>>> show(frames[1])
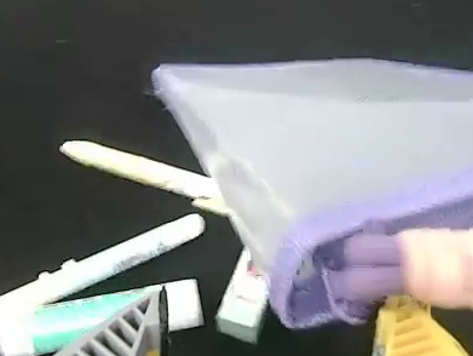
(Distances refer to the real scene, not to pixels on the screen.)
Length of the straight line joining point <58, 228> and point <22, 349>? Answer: 0.075m
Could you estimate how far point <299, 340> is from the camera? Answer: 0.237m
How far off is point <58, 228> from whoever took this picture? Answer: 0.293m
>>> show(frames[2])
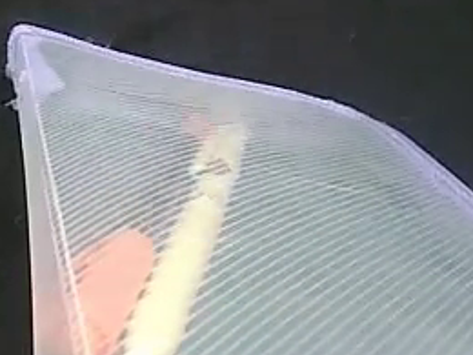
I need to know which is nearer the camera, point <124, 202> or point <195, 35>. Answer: Point <124, 202>
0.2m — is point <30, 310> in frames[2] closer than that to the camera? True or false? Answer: False
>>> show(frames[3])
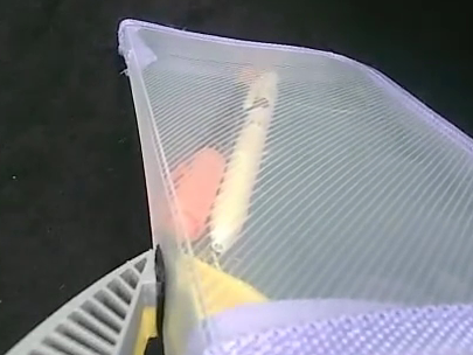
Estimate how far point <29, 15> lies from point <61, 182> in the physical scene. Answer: 0.083m
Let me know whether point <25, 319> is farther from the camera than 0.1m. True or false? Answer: True
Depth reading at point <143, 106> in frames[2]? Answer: 0.267m
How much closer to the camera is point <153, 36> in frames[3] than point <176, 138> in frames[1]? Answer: 0.081m
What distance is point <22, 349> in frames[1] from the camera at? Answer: 0.236m
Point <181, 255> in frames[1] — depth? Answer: 0.273m
